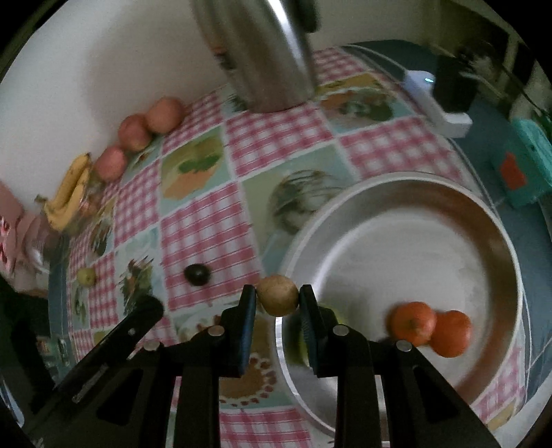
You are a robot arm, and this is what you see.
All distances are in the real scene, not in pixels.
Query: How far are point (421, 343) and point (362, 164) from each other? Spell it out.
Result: seventeen centimetres
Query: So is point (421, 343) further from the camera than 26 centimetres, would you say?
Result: no
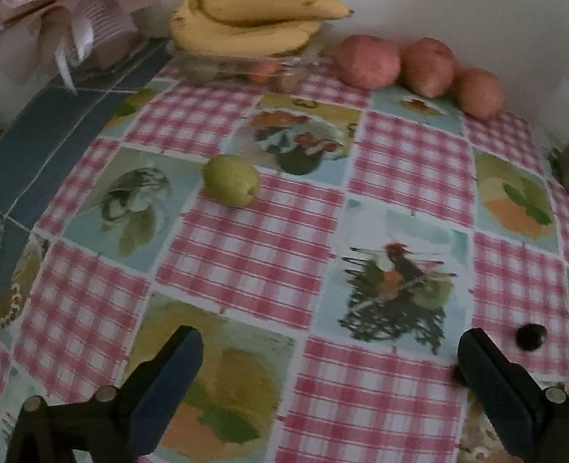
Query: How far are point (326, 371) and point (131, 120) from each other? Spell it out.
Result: thirty-three centimetres
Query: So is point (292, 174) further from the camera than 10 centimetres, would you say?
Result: yes
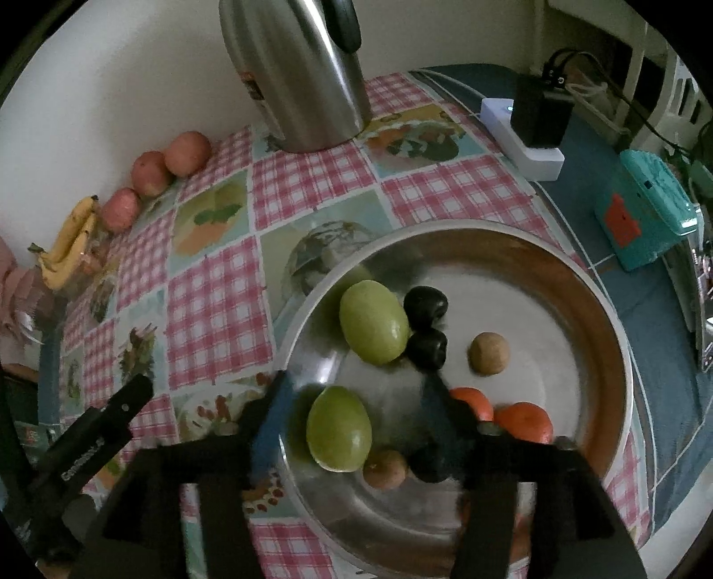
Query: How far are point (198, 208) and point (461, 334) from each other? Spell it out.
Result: thirty-two centimetres
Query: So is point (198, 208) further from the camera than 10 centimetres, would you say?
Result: yes
